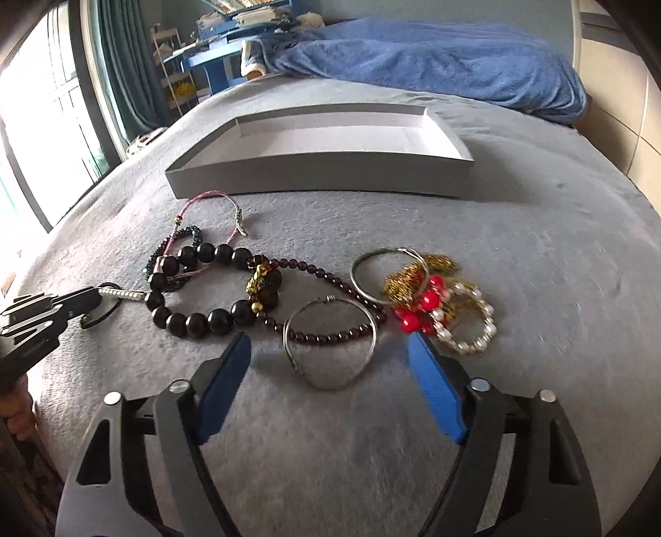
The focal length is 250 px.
Distance of the spot at (x=165, y=124) from camera < 0.6 m?
(A) Yes
(B) No
B
Say the depth of the spot at (x=513, y=117).
(A) 0.44 m
(B) 0.96 m
(C) 2.08 m
A
depth of the spot at (x=297, y=488)
(A) 0.16 m
(B) 0.04 m
(C) 0.02 m
(D) 0.08 m
D
Give the depth of the spot at (x=198, y=389) relative to the camera. Measure in m. A rough figure will do.
0.07 m
How far away does the spot at (x=160, y=92) sit from the point where this was shot?
(A) 0.80 m
(B) 2.18 m
(C) 1.32 m
C
Report the depth value at the spot at (x=370, y=468).
(A) 0.04 m
(B) 0.08 m
B
What's the camera depth reading for the spot at (x=424, y=157)?
(A) 0.17 m
(B) 0.35 m
A
